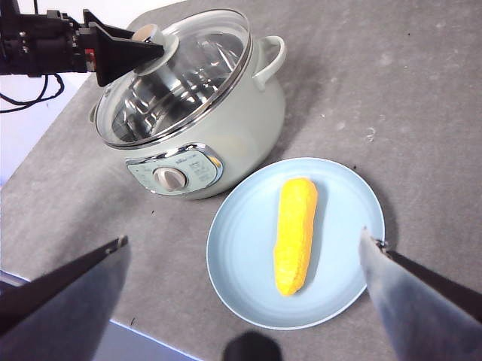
If every pixel's x is replaced by image width minus x, does the corn at pixel 298,197 then sit to the right or left of the lid at pixel 158,98? -> left
In the camera image, which way does the gripper travel when it goes straight from the lid at pixel 158,98 over to the corn at pixel 298,197: left or right? -> right
